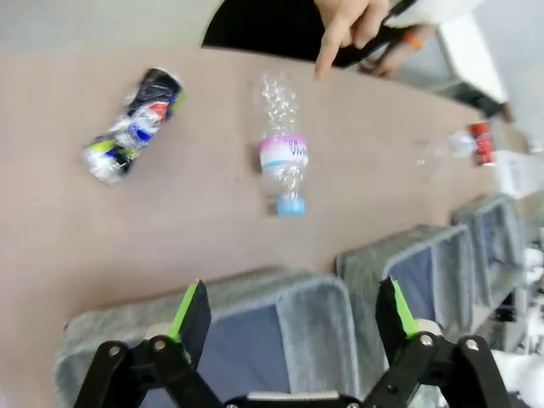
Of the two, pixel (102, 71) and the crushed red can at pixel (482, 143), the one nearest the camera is pixel (102, 71).
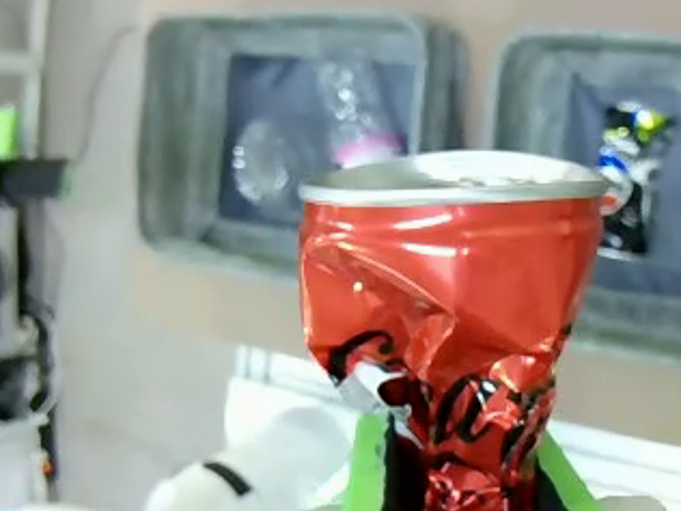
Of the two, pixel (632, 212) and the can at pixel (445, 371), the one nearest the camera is the can at pixel (445, 371).
